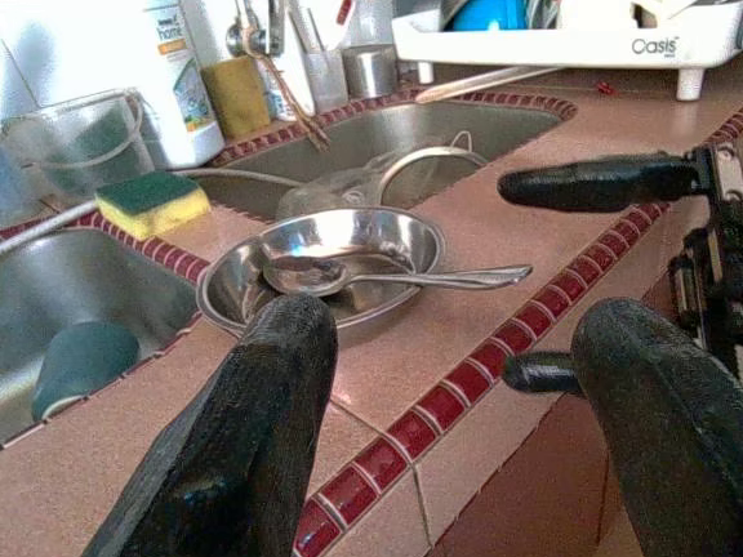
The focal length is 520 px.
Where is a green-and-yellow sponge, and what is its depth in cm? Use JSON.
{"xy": [147, 205], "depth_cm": 44.1}
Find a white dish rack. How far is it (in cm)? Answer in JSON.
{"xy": [694, 41], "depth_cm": 52.4}
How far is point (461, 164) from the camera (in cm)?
70.9
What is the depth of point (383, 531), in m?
0.218
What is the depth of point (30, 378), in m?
0.522
